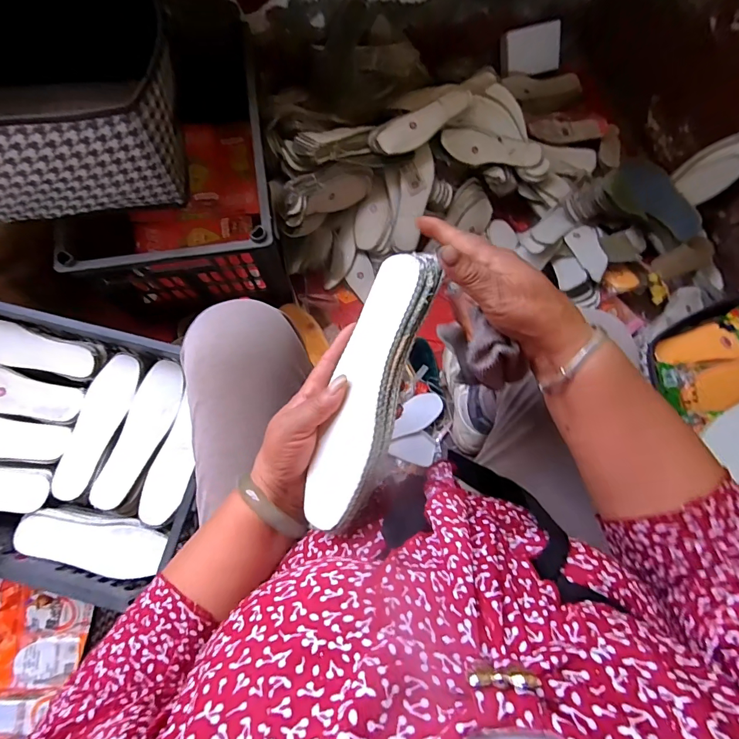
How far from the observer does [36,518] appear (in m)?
0.577

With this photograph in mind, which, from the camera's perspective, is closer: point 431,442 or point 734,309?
point 734,309

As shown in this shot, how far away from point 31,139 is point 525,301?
0.618 meters

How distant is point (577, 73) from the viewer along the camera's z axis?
111.3 cm

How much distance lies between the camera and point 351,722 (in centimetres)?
16.1

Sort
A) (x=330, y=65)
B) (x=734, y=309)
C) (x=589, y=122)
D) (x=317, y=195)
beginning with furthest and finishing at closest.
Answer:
(x=589, y=122) → (x=330, y=65) → (x=317, y=195) → (x=734, y=309)

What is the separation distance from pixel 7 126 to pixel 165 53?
0.719 feet

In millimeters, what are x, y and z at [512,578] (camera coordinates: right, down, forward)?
(88, 128, 245)

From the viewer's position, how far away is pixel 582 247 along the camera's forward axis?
80.4 centimetres

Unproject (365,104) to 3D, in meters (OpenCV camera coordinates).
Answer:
(-0.009, -0.638, 0.959)

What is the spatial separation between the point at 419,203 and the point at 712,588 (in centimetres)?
80.3

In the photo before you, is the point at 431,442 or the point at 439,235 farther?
the point at 431,442

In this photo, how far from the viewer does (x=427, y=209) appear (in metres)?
0.889

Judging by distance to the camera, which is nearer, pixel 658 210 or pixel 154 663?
pixel 154 663

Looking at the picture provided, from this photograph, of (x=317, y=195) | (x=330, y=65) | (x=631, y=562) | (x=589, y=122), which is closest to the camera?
(x=631, y=562)

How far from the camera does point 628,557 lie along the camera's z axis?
1.023 feet

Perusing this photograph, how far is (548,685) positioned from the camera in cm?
17.1

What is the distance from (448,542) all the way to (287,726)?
0.127 metres

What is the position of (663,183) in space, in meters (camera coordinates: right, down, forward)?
(0.656, -0.415, 0.889)

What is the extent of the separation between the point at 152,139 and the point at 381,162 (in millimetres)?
466

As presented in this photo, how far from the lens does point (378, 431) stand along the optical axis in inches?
11.32

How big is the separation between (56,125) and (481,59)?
3.439 ft

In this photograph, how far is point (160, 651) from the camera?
0.278 meters
